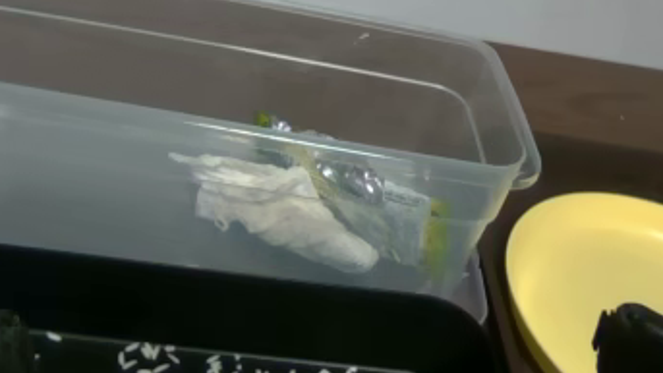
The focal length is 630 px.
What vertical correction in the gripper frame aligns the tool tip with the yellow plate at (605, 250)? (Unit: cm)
15.9 down

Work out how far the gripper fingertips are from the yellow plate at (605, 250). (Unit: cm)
32.6

